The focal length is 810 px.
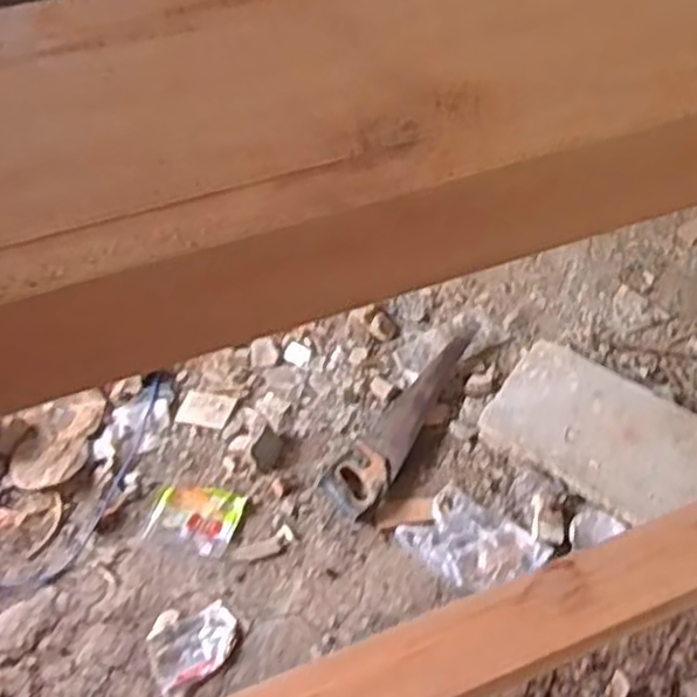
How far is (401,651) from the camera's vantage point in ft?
3.146

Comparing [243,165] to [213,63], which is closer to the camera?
[243,165]

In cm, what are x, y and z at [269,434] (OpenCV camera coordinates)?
(-16.1, 17.6, 168.0)

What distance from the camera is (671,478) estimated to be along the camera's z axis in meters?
1.464

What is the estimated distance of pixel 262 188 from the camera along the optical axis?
7.94 inches

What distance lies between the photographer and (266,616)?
148.0 centimetres

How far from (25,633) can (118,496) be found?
0.942 feet

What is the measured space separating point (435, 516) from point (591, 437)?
338mm

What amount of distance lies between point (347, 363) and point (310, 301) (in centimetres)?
155.1

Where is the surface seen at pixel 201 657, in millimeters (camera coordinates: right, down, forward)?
(-251, 533, 1417)

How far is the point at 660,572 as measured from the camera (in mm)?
969

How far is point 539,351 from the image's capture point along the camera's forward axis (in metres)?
1.669

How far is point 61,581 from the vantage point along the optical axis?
1.527m

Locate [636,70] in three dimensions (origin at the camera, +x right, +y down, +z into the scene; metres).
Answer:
(0.081, -0.078, 0.223)

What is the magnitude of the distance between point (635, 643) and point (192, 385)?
39.70 inches

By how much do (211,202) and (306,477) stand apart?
4.773ft

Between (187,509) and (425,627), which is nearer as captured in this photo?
(425,627)

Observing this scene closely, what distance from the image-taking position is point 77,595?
150.9cm

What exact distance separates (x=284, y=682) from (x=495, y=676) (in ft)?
0.796

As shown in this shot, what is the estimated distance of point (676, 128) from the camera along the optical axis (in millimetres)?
215

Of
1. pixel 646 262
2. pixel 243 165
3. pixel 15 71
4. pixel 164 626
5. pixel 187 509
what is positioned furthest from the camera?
pixel 646 262

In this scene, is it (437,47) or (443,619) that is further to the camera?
(443,619)

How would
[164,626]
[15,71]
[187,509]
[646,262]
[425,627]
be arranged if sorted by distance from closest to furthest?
[15,71]
[425,627]
[164,626]
[187,509]
[646,262]
